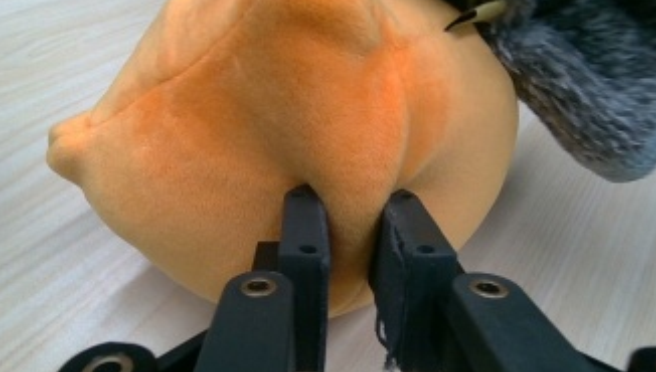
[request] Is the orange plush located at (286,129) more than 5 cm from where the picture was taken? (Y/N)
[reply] Y
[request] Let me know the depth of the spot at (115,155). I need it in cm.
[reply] approximately 11.9 cm
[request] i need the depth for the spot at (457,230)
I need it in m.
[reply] approximately 0.137 m
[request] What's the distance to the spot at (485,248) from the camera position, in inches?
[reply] approximately 8.0 in
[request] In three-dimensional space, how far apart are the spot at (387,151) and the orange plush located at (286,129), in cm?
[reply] approximately 2.2 cm
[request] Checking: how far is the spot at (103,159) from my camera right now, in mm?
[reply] approximately 123 mm
